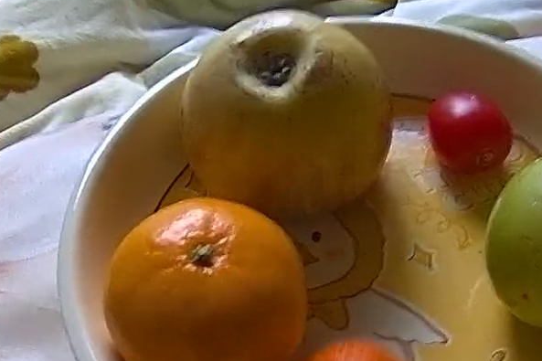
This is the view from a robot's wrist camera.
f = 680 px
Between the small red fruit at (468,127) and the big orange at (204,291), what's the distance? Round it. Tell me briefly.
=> Around 12 centimetres, point to point.
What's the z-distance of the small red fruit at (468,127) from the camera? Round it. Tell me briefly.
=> About 24 centimetres from the camera.
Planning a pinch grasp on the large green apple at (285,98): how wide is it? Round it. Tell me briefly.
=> About 7 centimetres, judging by the image.
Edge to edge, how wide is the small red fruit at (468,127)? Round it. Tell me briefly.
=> Around 3 centimetres, I'd say.
